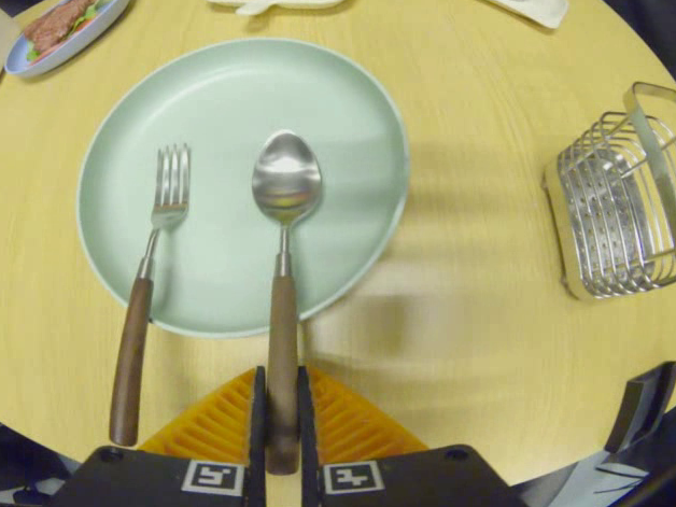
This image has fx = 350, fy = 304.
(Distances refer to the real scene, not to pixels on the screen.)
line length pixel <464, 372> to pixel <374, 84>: 19.2 cm
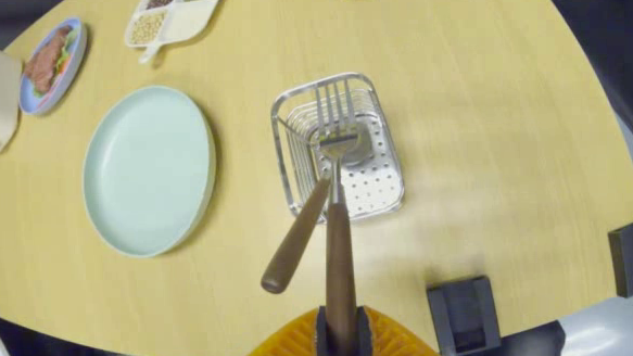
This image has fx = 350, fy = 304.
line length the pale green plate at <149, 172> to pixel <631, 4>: 95.3 cm
